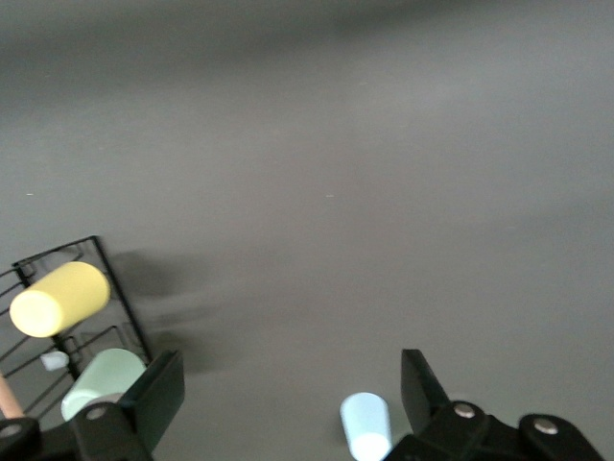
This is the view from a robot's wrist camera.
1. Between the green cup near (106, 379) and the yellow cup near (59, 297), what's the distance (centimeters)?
Around 12.2 centimeters.
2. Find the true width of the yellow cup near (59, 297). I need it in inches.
2.7 inches or so.
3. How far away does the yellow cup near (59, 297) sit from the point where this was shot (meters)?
Roughly 0.422 meters.
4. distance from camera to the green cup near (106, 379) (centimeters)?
Somewhere near 46.2 centimeters.
